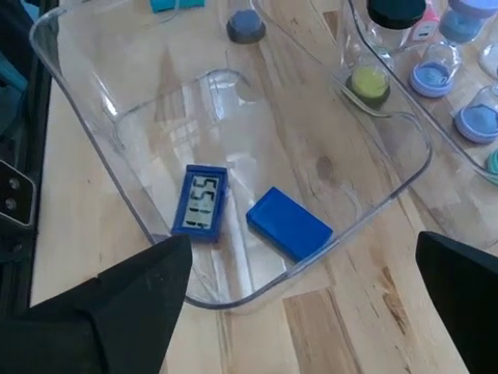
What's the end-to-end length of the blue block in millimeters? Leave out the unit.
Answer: 60
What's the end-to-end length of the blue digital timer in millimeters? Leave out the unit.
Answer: 63
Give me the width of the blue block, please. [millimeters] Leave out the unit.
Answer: 36
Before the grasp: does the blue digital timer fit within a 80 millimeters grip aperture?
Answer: Yep.
